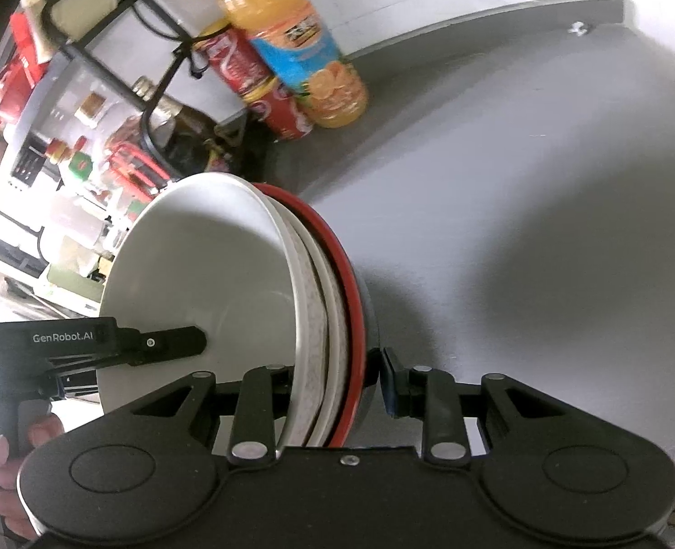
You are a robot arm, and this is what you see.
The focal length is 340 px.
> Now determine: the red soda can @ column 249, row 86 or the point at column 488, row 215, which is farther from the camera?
red soda can @ column 249, row 86
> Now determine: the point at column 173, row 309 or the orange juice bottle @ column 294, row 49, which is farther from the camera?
orange juice bottle @ column 294, row 49
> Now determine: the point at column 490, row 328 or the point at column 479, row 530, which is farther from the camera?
point at column 490, row 328
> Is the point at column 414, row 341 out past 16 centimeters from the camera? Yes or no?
Yes.
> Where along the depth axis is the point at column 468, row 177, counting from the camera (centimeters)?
29.8
